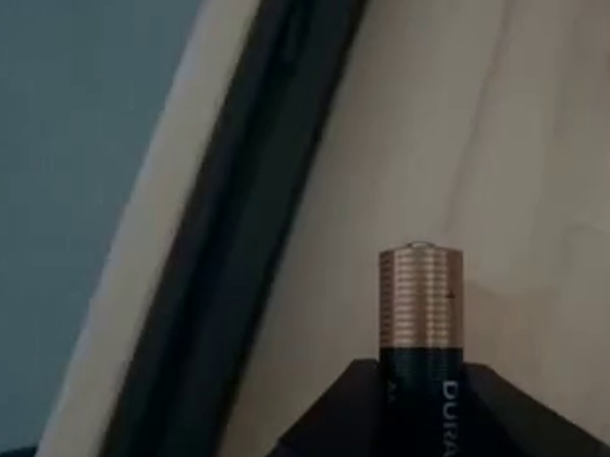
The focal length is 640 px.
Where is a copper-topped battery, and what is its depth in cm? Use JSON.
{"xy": [416, 299], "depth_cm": 10.0}
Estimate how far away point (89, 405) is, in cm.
12.7
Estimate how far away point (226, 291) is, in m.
0.134
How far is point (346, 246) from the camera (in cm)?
14.6
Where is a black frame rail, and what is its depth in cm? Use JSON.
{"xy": [240, 257], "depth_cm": 13.5}
